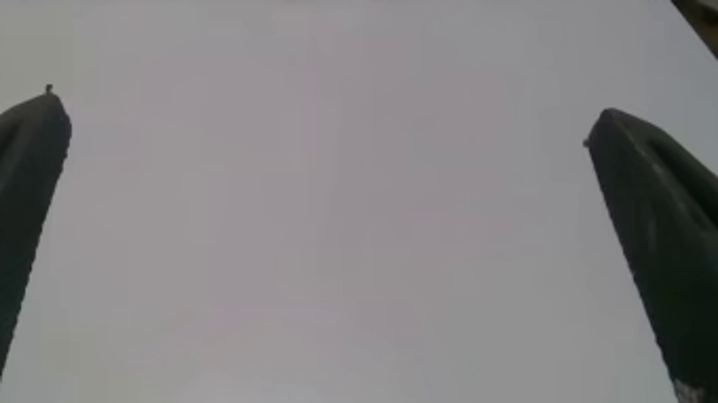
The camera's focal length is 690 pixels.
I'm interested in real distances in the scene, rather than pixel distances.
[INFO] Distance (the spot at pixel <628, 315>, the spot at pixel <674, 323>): 21.5 cm
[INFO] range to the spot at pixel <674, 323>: 10.2 cm
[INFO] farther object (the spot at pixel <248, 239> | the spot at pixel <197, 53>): the spot at pixel <197, 53>
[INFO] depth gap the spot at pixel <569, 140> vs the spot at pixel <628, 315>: 7.2 cm
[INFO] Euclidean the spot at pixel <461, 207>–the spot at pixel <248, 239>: 10.2 cm
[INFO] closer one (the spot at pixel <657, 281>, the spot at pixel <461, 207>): the spot at pixel <657, 281>
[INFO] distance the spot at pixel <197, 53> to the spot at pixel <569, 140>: 21.5 cm
